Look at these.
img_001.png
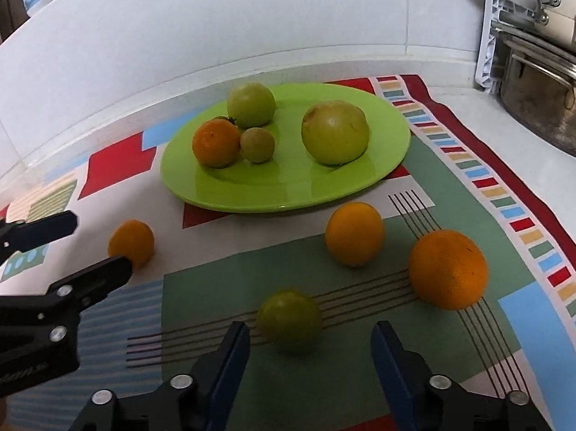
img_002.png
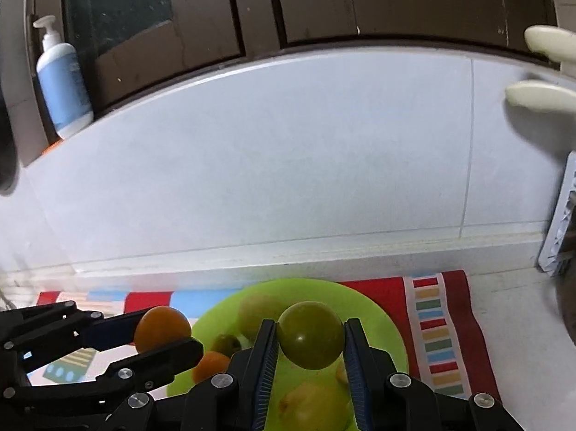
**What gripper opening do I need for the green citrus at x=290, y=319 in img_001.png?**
28mm.

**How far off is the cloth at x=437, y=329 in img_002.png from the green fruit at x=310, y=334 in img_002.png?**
198mm.

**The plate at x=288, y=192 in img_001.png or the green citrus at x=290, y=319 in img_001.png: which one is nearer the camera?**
The green citrus.

